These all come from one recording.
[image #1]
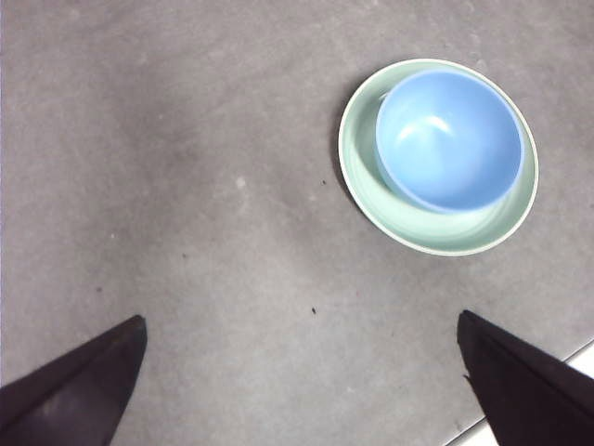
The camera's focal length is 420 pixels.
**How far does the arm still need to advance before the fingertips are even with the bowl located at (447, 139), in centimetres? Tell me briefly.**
About 32.3 cm along the axis.

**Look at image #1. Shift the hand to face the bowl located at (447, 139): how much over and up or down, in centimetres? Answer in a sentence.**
Go 14.4 cm to the right and 0.1 cm up.

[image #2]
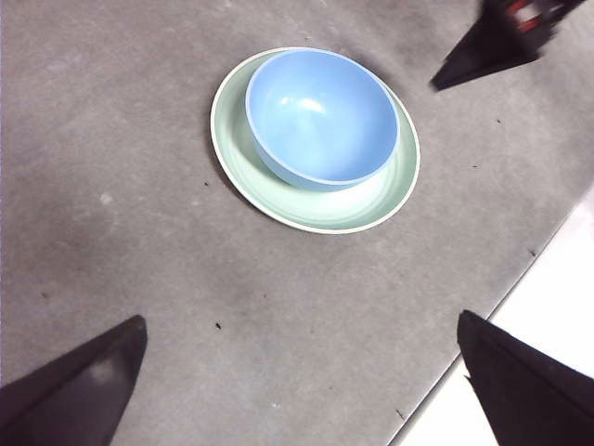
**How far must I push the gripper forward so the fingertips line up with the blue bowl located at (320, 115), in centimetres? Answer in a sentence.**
The blue bowl located at (320, 115) is 32.2 cm ahead.

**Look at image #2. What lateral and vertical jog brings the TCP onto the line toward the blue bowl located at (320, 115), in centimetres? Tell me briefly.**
Just 1.5 cm to the right and 2.5 cm up.

